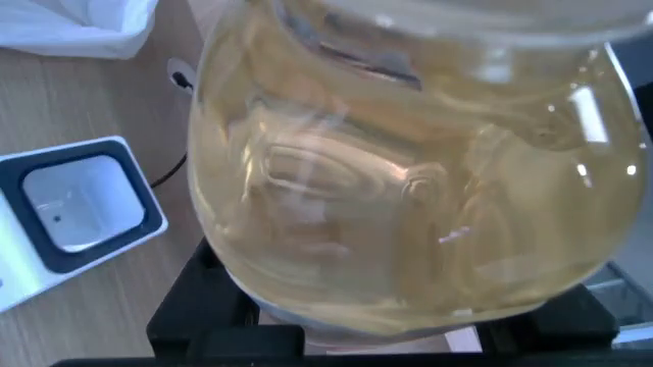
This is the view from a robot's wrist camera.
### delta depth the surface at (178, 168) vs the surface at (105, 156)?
approx. 150mm

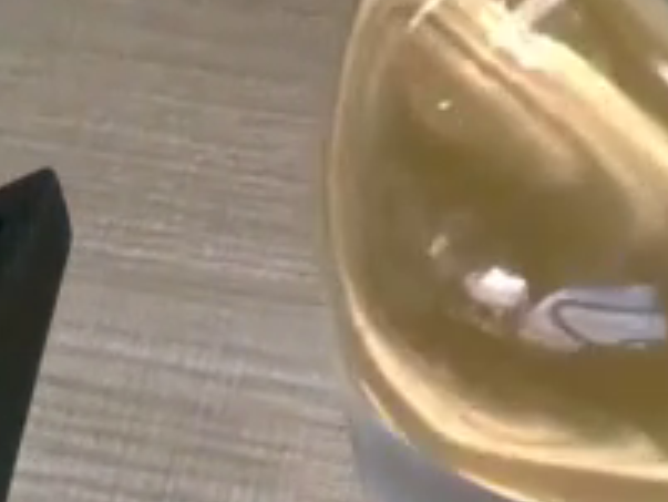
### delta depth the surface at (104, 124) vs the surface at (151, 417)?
approx. 35mm

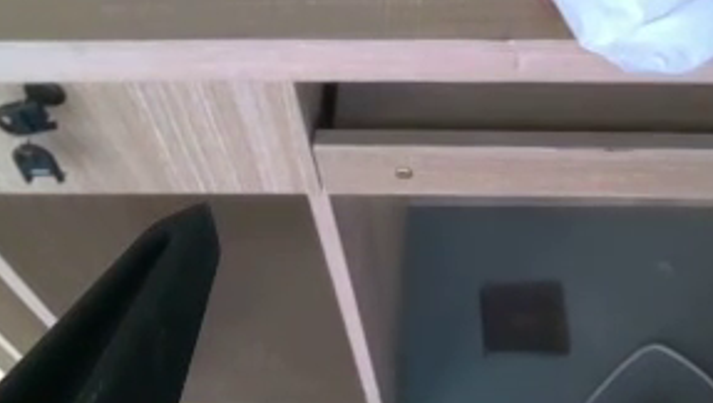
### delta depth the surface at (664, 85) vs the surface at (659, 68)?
approx. 102mm

